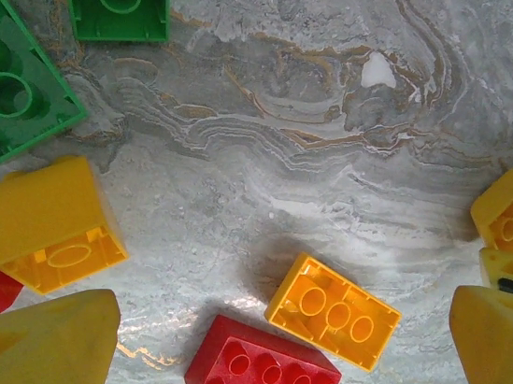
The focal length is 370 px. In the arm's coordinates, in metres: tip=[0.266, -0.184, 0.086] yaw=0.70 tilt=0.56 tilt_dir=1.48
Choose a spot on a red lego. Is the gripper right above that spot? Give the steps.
Red lego: pixel (258, 366)
Going straight down, the gripper lands at: (214, 241)
Error right in the picture: about 0.014 m
Error up in the picture: about -0.051 m
Picture right, in the arm's axes = (cos(yaw), sin(yaw)) = (cos(0.70), sin(0.70)) = (0.765, 0.644)
Picture up, in the arm's axes = (-sin(yaw), cos(yaw)) = (-0.644, 0.765)
Move = error right * picture right + error up * picture up = 0.014 * (0.765, 0.644) + (-0.051) * (-0.644, 0.765) = (0.044, -0.030) m
New position = tip + move = (0.266, -0.184) + (0.044, -0.030) = (0.310, -0.214) m
Distance to move = sqrt(0.044^2 + (-0.030)^2) = 0.053 m
Lined up (within 0.02 m)? 0.053 >= 0.02, so no
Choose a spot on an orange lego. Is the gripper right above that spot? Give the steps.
Orange lego: pixel (333, 311)
Going straight down, the gripper lands at: (214, 241)
Error right in the picture: about 0.050 m
Error up in the picture: about -0.033 m
Picture right, in the arm's axes = (cos(yaw), sin(yaw)) = (cos(0.70), sin(0.70)) = (0.765, 0.644)
Picture up, in the arm's axes = (-sin(yaw), cos(yaw)) = (-0.644, 0.765)
Move = error right * picture right + error up * picture up = 0.050 * (0.765, 0.644) + (-0.033) * (-0.644, 0.765) = (0.060, 0.007) m
New position = tip + move = (0.266, -0.184) + (0.060, 0.007) = (0.326, -0.177) m
Distance to move = sqrt(0.060^2 + 0.007^2) = 0.060 m
Lined up (within 0.02 m)? 0.060 >= 0.02, so no
